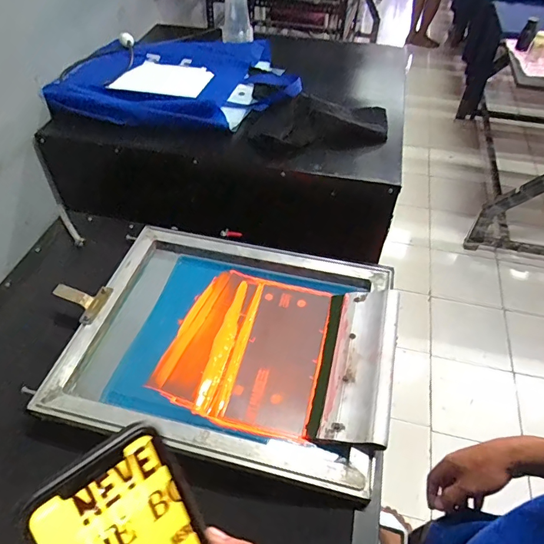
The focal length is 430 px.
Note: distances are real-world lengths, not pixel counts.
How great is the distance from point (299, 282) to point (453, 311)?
129.5 centimetres

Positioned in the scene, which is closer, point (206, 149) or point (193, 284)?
point (193, 284)

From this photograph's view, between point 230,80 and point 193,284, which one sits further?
point 230,80

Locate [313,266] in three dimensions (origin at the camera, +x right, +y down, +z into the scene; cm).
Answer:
(8.3, -1.0, 85.9)

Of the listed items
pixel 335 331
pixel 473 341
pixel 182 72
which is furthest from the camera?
pixel 473 341

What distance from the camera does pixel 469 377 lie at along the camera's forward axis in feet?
5.708

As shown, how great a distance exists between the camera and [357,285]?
84.1 centimetres

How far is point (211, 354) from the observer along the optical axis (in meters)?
0.745

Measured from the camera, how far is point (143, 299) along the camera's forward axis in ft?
2.727

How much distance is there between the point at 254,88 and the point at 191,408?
0.821 meters

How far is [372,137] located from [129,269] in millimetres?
610

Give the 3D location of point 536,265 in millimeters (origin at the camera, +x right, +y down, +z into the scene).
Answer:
(1358, -32, 2199)

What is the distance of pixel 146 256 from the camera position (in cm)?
88.4

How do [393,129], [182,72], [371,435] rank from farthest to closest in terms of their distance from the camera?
[182,72] → [393,129] → [371,435]

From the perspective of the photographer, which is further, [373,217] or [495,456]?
[373,217]

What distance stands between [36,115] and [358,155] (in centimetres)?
75.2

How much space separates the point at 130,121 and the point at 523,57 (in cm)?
138.0

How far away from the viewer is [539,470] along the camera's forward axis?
505 millimetres

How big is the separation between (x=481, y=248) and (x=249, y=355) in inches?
72.39

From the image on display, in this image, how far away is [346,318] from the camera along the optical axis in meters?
0.763

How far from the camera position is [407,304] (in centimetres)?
188.2

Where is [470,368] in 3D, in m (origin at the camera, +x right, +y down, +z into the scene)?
(0.815, 0.396, 1.763)

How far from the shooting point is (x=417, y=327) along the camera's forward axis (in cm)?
184.9
